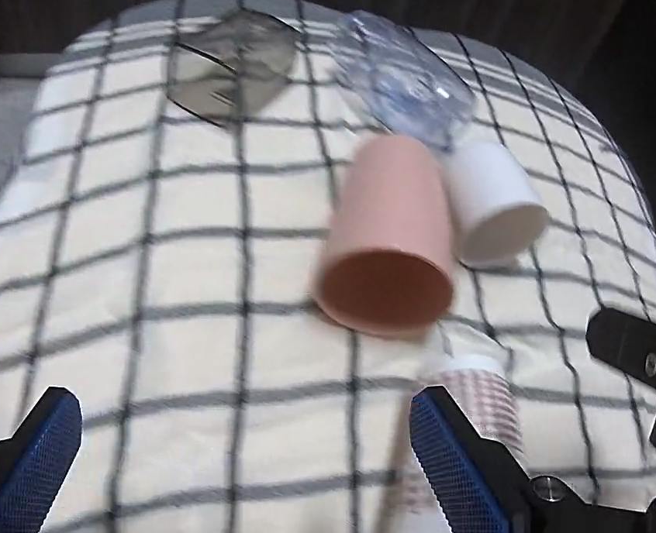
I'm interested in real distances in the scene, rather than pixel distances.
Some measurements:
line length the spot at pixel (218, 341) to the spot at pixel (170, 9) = 14.3 in
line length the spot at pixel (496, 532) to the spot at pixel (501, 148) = 11.2 in
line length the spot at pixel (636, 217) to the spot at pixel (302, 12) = 16.2 in
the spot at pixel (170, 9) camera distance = 16.6 in
